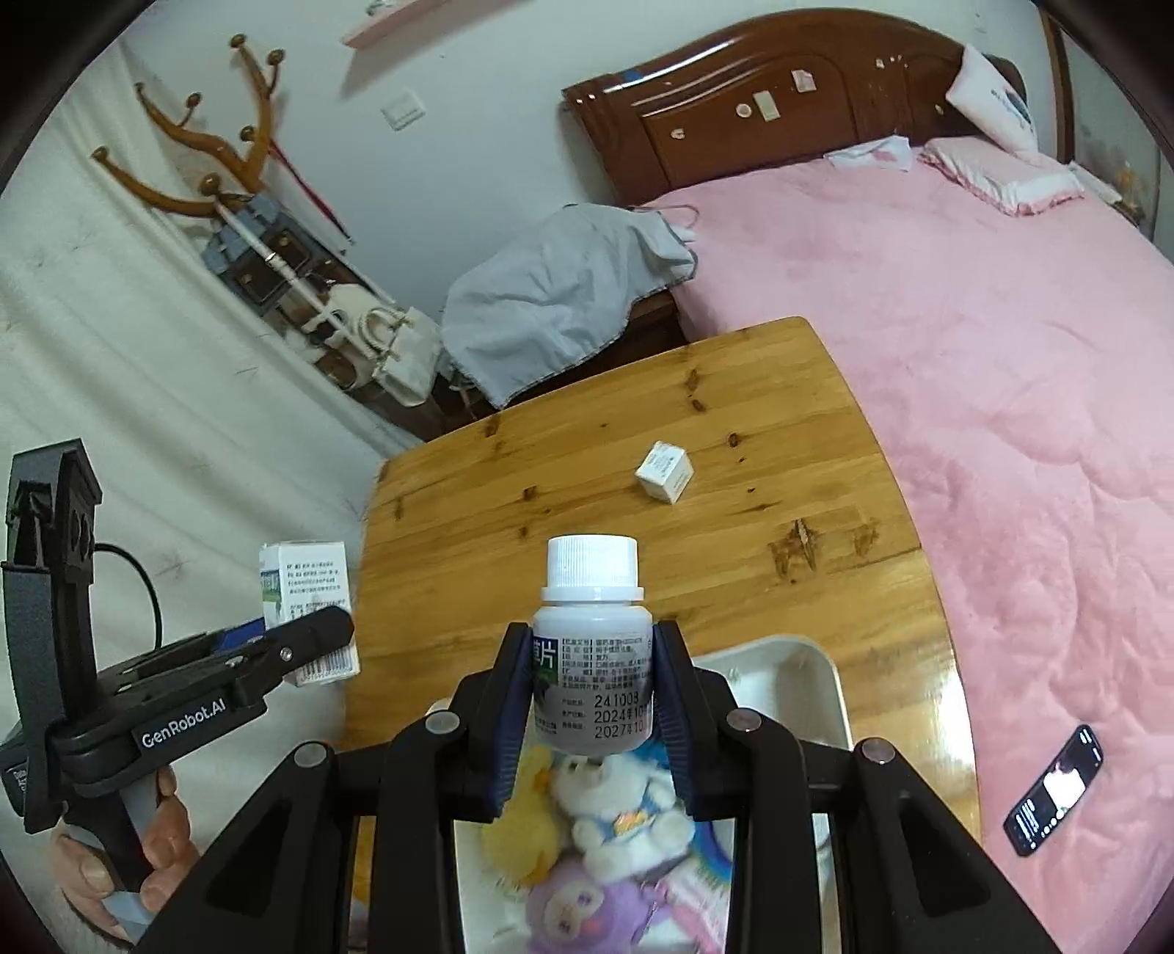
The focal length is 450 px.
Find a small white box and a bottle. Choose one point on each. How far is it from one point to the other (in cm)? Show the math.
Small white box: pixel (666, 468), depth ≈ 40.6 cm
Bottle: pixel (593, 627), depth ≈ 10.2 cm
Gap across the image ≈ 9.6 cm
Depth gap = 40.6 - 10.2 = 30.4 cm
Distance = √(gap across the image² + depth gap²) = √(9.6² + 30.4²) = 31.9 cm
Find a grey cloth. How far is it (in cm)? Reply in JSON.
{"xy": [556, 296], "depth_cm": 85.4}
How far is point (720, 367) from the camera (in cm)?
48.9
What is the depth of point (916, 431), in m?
0.472
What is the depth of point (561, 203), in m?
1.016
